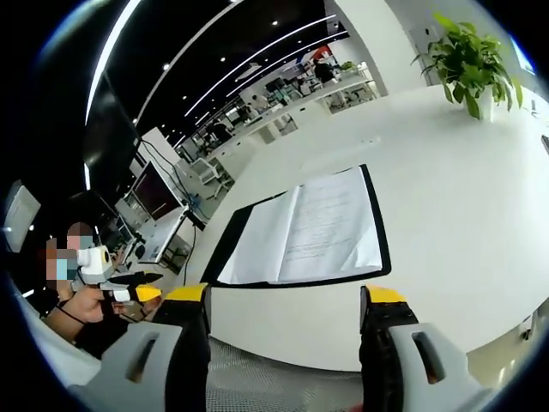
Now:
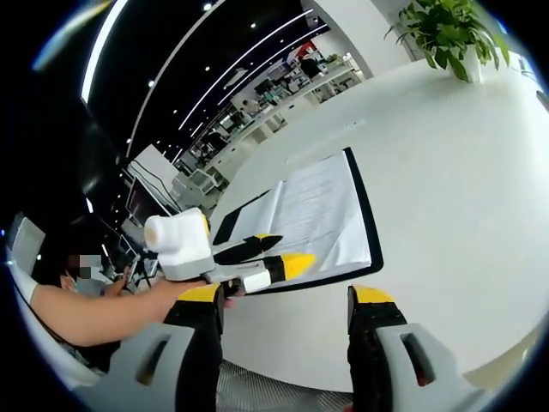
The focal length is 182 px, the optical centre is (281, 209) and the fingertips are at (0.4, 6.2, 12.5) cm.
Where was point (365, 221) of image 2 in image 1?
[378, 232]
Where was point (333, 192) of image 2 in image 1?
[350, 204]
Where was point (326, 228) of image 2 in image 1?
[345, 235]
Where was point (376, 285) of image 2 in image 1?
[387, 285]
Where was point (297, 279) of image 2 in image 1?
[318, 276]
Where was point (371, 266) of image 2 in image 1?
[381, 270]
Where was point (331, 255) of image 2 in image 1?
[349, 258]
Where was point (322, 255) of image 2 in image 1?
[342, 258]
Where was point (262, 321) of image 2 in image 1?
[276, 311]
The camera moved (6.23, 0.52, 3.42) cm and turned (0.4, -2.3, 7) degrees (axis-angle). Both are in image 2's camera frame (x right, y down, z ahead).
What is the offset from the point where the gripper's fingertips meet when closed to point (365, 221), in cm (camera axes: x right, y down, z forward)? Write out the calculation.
Match in image 1: (378, 232)
Lens distortion: too large to triangulate
Estimated depth ~ 23.6 cm
Right of the camera ~ 11.8 cm
Down from the camera ~ 1.6 cm
From the fingertips = (right, down, depth) - fingertips = (11.8, 1.6, 23.6) - (0.4, 6.2, 12.5) = (11.4, -4.6, 11.1) cm
Is that point where the fingertips would close? no
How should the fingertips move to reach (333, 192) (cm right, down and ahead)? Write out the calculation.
Match in image 1: (350, 204)
Lens distortion: too large to triangulate
Estimated depth ~ 32.1 cm
Right of the camera ~ 9.4 cm
Down from the camera ~ -3.1 cm
From the fingertips = (right, down, depth) - fingertips = (9.4, -3.1, 32.1) - (0.4, 6.2, 12.5) = (9.0, -9.3, 19.6) cm
Is that point where the fingertips would close? no
